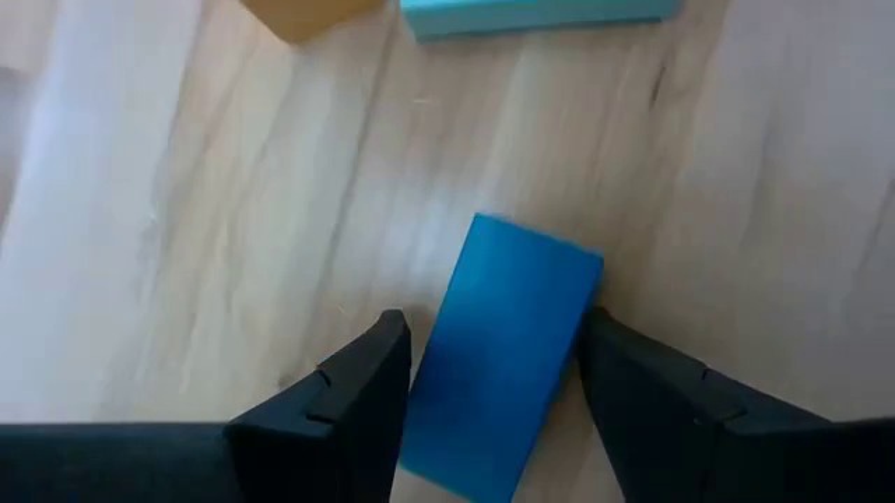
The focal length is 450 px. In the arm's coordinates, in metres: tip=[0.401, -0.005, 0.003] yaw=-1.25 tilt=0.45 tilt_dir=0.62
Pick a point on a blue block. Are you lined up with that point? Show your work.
Blue block: at (505, 348)
Spot straight below the gripper: (493, 335)
Error right in the picture ~ 0.004 m
Error up in the picture ~ -0.001 m
Picture right, in the arm's axes = (cos(yaw), sin(yaw)) = (cos(-1.25), sin(-1.25)) = (0.315, -0.949)
Picture up, in the arm's axes = (-sin(yaw), cos(yaw)) = (0.949, 0.315)
Move = error right * picture right + error up * picture up = 0.004 * (0.315, -0.949) + (-0.001) * (0.949, 0.315) = (0.000, -0.004) m
Goal = tip + move = (0.401, -0.005) + (0.000, -0.004) = (0.401, -0.009) m
Length of the move = sqrt(0.000**2 + (-0.004)**2) = 0.004 m
Lined up (within 0.02 m)? 0.004 < 0.02, so yes
